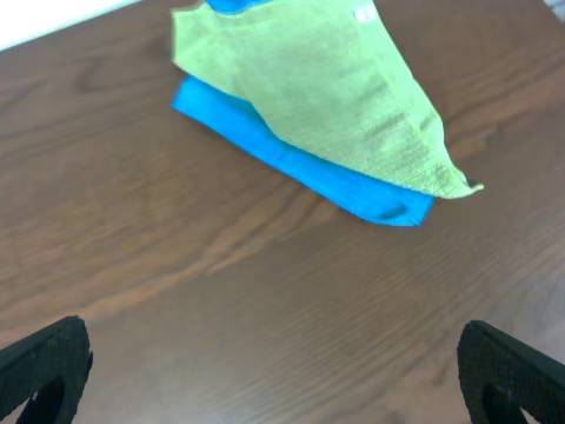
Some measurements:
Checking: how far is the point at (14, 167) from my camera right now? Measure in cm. 39.3 cm
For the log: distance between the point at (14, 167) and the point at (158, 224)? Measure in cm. 17.2 cm
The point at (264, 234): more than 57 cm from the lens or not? no
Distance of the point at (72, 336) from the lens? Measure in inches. 3.4 in
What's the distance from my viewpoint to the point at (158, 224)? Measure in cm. 37.7 cm
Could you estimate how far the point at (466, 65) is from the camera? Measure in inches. 17.1 in
